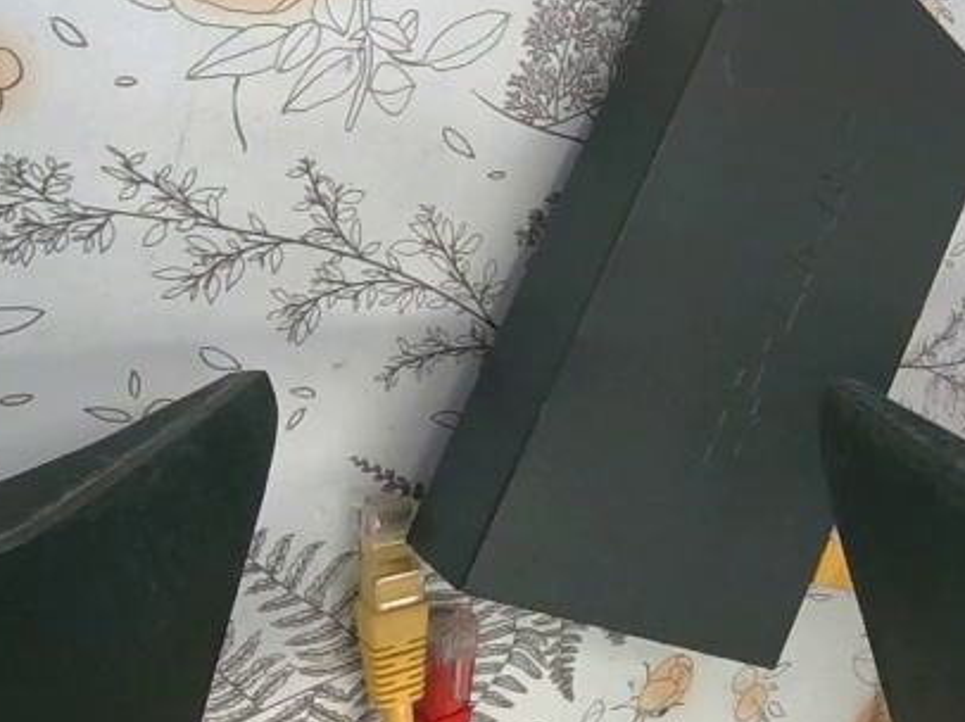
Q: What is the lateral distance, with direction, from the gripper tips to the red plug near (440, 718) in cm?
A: To be in line with the red plug near (440, 718), the fingertips should slide 2 cm left.
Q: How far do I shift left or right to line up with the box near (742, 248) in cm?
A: The off-center distance of the box from the gripper centerline is 4 cm right.
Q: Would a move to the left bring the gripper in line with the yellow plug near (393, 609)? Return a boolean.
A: True
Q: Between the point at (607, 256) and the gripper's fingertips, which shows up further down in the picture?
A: In the picture, the gripper's fingertips appear further down.
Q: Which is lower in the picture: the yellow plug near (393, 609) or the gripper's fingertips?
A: In the picture, the yellow plug near (393, 609) appears lower than the gripper's fingertips.
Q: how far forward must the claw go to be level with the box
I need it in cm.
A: Along where the gripper points, the separation between its tips and the box is 5 cm.
